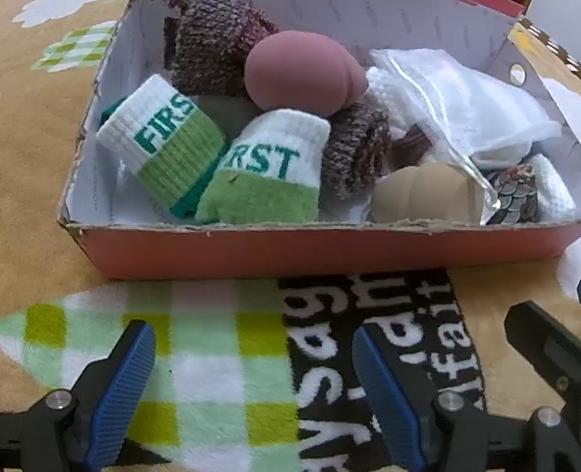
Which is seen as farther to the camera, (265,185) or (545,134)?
(545,134)

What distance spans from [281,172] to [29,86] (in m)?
0.242

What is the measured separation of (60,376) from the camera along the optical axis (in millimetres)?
118

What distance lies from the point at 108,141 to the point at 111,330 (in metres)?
0.079

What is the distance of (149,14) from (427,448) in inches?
9.96

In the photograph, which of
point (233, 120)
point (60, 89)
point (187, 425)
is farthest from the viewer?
point (60, 89)

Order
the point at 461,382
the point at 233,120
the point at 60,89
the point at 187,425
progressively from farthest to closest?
the point at 60,89
the point at 233,120
the point at 461,382
the point at 187,425

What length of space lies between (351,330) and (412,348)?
2.9 centimetres

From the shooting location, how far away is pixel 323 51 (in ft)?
0.422

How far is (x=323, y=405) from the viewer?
133mm

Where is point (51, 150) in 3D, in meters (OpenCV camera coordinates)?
(-0.141, -0.051, 0.177)

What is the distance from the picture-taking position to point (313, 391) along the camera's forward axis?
134 mm

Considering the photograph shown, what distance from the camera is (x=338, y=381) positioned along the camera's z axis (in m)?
0.138

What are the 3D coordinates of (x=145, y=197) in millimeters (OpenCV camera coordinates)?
(-70, -19, 166)

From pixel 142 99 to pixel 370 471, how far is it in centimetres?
18.2

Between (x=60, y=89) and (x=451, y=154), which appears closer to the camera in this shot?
(x=451, y=154)

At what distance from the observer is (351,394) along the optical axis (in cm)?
13.6

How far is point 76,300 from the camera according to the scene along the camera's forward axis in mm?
135

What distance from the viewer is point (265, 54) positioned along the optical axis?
125mm

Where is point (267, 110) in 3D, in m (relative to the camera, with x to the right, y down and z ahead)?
(-0.008, -0.049, 0.137)

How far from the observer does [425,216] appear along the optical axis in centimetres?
14.6

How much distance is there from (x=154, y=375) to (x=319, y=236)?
83 mm
